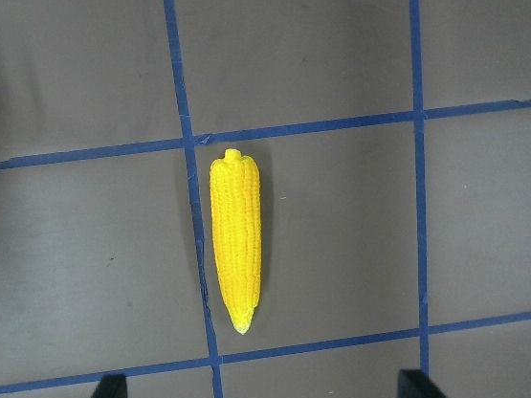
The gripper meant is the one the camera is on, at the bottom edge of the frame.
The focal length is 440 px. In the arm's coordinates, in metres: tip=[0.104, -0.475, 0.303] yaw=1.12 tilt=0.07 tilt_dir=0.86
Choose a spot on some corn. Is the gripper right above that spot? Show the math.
Corn: pixel (234, 173)
Where the gripper would land: (221, 249)
Gap right in the image ≈ 0.014 m
Gap up in the image ≈ 0.072 m
Image right, in the arm's axes = (cos(yaw), sin(yaw)) = (cos(1.12), sin(1.12)) = (0.436, 0.900)
Image up, in the arm's axes = (-sin(yaw), cos(yaw)) = (-0.900, 0.436)
Move = gap right × image right + gap up × image up = 0.014 × (0.436, 0.900) + 0.072 × (-0.900, 0.436) = (-0.059, 0.044) m
Goal = tip + move = (0.104, -0.475) + (-0.059, 0.044) = (0.045, -0.431) m
Length of the move = √((-0.059)² + 0.044²) = 0.074 m
Lined up (within 0.02 m)? 0.074 ≥ 0.02, so no
